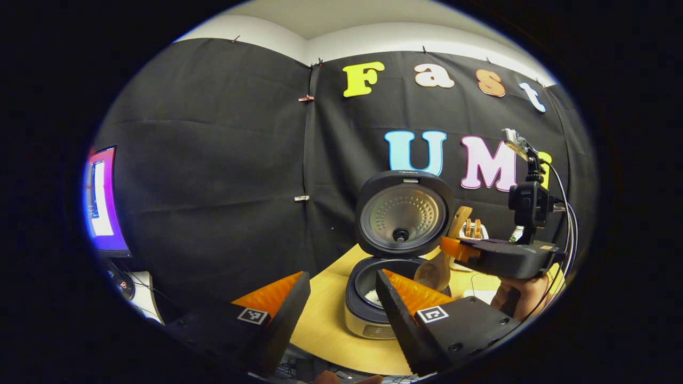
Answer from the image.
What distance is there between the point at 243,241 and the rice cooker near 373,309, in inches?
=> 27.7 inches
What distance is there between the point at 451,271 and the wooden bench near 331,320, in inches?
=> 19.6 inches
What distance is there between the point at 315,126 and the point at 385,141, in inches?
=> 18.1 inches
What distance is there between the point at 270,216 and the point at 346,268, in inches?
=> 19.4 inches
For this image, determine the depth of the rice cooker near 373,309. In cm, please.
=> 23.8 centimeters
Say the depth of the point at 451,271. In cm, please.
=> 51.7 centimeters
